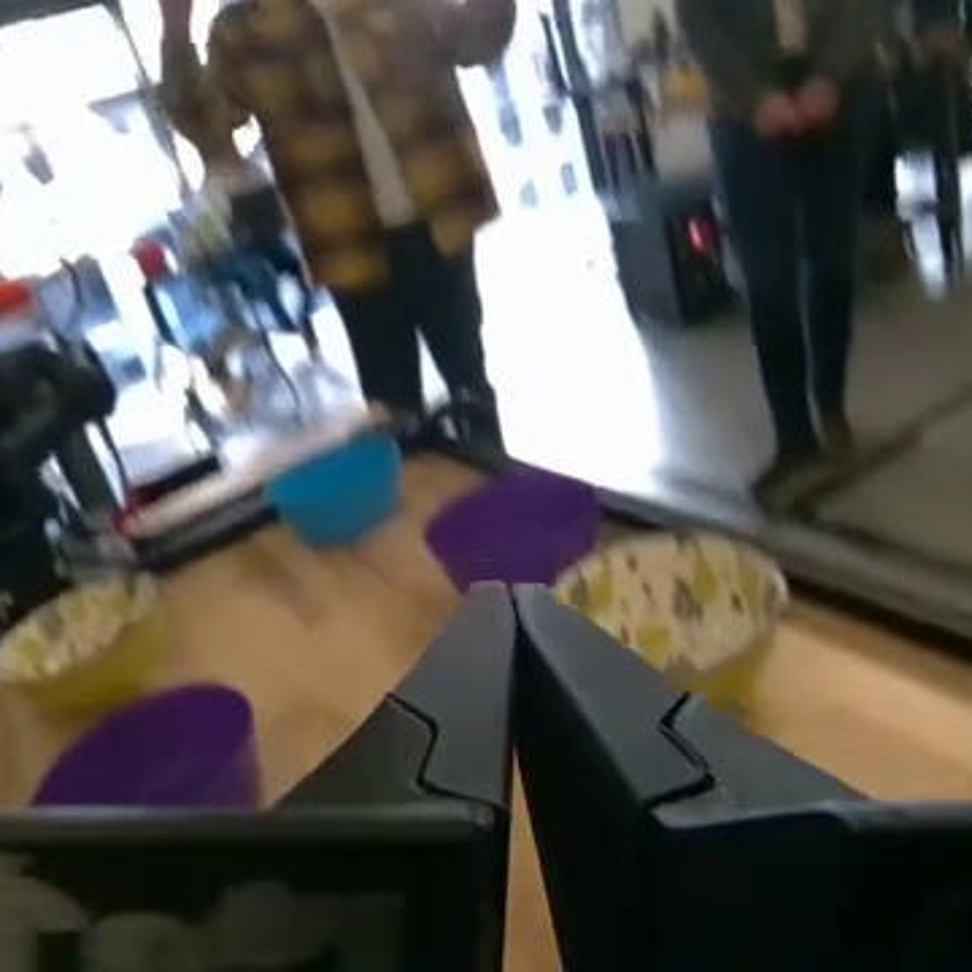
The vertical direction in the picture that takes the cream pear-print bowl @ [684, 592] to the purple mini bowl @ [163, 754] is down.
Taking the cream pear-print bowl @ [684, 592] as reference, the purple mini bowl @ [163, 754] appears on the left side in the photo.
